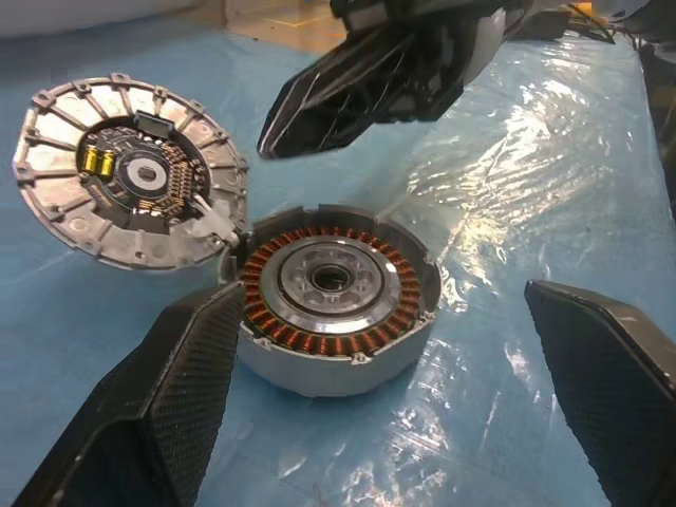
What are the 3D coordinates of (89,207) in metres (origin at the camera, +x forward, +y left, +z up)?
(0.154, 0.094, 0.019)

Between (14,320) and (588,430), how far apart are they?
227mm

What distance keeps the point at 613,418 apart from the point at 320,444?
0.11 m

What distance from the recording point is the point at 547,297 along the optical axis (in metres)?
0.09

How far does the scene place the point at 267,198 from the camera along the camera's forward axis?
27.3 centimetres

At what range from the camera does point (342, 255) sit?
0.617ft

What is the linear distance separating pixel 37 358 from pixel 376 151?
26.3cm

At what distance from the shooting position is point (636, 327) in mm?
70

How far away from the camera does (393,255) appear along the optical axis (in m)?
0.19

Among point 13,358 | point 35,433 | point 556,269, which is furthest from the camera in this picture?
point 556,269

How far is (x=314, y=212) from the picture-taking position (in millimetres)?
207

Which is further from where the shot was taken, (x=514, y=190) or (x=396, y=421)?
(x=514, y=190)

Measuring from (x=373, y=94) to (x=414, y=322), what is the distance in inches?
3.54

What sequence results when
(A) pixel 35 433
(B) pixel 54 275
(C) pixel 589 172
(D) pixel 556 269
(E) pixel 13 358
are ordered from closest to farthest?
(A) pixel 35 433
(E) pixel 13 358
(B) pixel 54 275
(D) pixel 556 269
(C) pixel 589 172

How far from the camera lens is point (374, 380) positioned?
155mm

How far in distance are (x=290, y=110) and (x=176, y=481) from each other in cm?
11.4

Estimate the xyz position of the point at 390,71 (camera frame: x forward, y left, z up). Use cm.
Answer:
(15.6, -1.9, 7.1)

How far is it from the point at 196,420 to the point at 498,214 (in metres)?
0.25

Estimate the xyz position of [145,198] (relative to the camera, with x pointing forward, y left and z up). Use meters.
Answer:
(0.172, 0.081, 0.025)

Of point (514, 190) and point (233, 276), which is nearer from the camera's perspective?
point (233, 276)

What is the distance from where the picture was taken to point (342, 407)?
16.4cm

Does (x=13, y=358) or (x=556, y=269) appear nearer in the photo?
(x=13, y=358)

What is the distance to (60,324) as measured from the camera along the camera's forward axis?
7.38 inches
